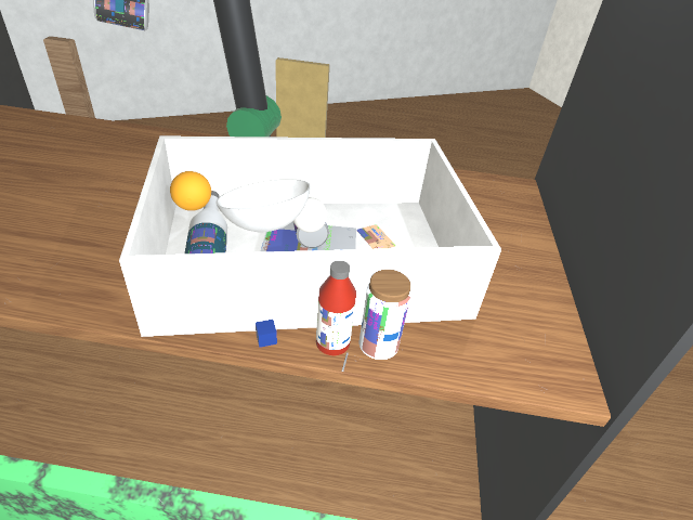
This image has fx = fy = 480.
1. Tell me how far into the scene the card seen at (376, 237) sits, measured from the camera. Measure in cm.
107.7 cm
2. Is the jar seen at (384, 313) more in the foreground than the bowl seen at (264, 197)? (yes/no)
yes
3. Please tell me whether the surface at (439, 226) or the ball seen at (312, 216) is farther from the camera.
the surface at (439, 226)
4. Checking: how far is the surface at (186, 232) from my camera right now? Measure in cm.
103.8 cm
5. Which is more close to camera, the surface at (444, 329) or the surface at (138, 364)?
the surface at (444, 329)
